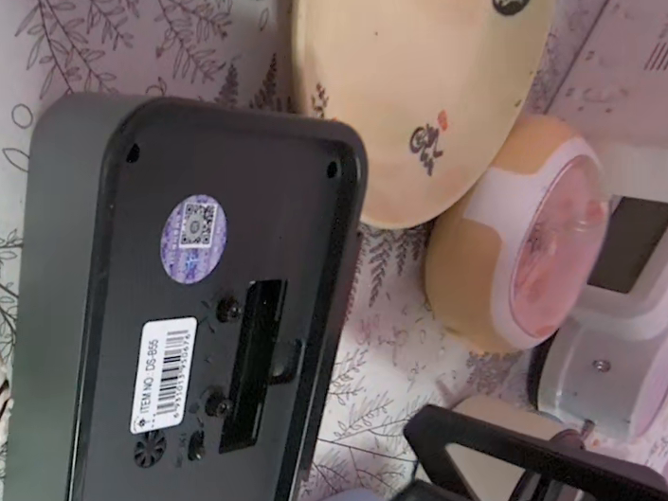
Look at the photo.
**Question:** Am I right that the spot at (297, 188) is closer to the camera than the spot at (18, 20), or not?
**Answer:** nope

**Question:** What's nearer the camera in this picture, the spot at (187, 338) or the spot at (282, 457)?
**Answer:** the spot at (187, 338)

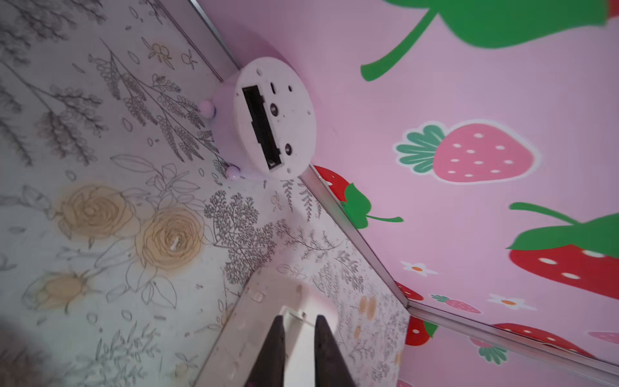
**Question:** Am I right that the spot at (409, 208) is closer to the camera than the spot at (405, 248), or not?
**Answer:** yep

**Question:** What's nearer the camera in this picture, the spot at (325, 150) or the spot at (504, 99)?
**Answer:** the spot at (504, 99)

